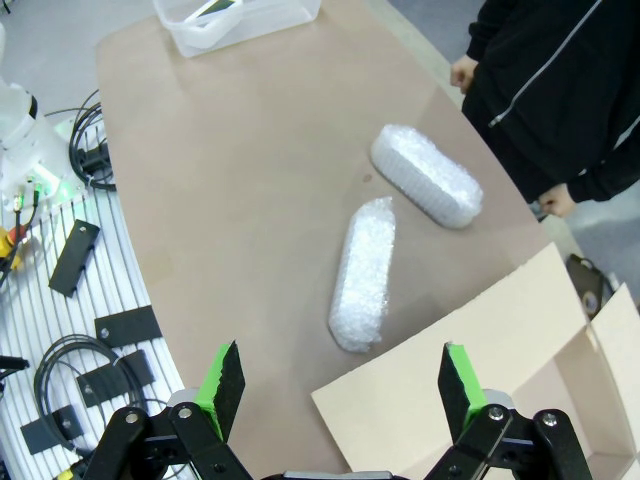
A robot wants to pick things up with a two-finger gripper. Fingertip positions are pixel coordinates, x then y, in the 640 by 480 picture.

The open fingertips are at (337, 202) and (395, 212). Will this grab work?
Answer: No

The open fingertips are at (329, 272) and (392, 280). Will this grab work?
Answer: Yes

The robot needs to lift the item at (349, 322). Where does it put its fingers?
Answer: [[332, 263], [392, 274]]

